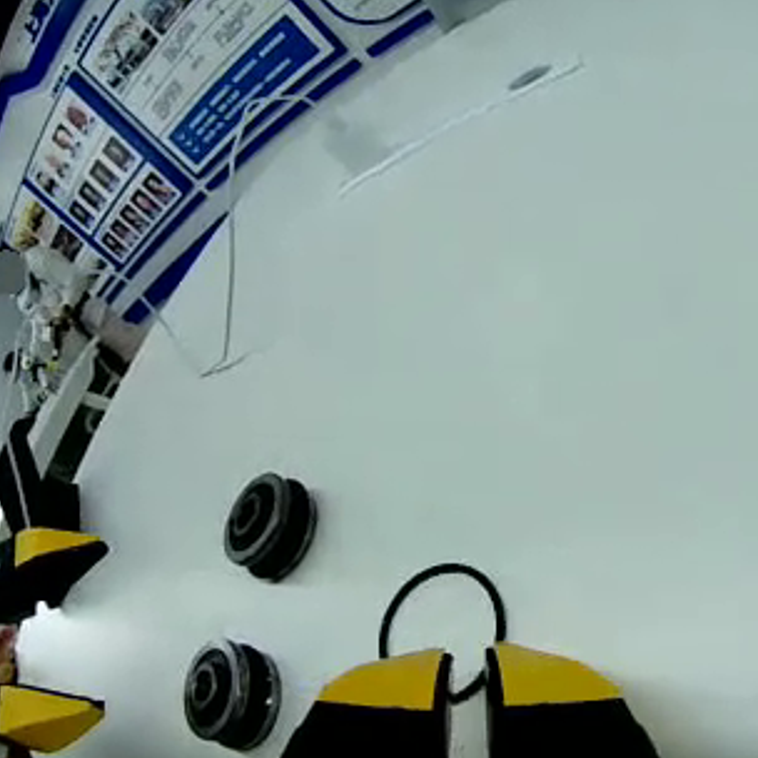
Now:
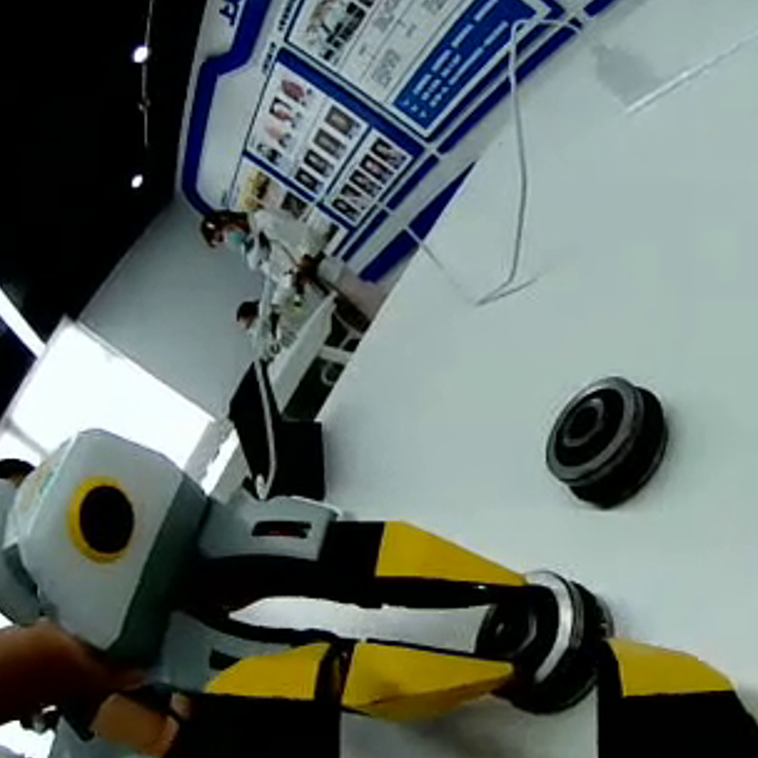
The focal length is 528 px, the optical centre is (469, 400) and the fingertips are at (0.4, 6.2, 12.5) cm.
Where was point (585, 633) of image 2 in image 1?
[252, 685]
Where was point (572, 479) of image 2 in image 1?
[239, 561]
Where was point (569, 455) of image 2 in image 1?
[237, 541]
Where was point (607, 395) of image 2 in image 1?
[263, 490]
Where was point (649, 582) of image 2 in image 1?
[298, 643]
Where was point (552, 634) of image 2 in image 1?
[227, 688]
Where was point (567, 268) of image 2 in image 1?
[272, 349]
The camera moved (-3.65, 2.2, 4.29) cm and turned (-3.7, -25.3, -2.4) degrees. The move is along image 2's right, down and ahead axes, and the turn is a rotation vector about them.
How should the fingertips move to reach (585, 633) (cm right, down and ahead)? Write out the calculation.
Same point in image 1: (252, 685)
Lens distortion: too large to triangulate
Estimated depth ~ 13.0 cm
Right of the camera ~ 3.1 cm
Down from the camera ~ 6.3 cm
Offset = (right, down, depth) - fingertips = (3.1, 6.3, 13.0) - (0.4, 6.2, 12.5) = (2.7, 0.1, 0.5) cm
Between the fingers? maybe
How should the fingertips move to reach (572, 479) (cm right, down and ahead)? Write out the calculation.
Same point in image 1: (239, 561)
Lens distortion: too large to triangulate
Estimated depth ~ 16.8 cm
Right of the camera = (x - centre x) * depth / focal length = (572 - 469) * 16.8 / 528 = 3.3 cm
Down from the camera = (y - centre y) * depth / focal length = (479 - 400) * 16.8 / 528 = 2.5 cm
Offset = (right, down, depth) - fingertips = (3.3, 2.5, 16.8) - (0.4, 6.2, 12.5) = (2.9, -3.7, 4.3) cm
Between the fingers? no
